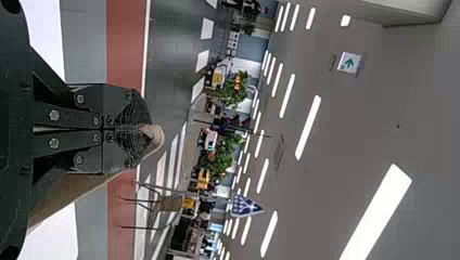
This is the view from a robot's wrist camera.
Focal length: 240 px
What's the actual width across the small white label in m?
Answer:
About 0.24 meters.
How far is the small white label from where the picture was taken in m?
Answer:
Close to 2.87 meters.
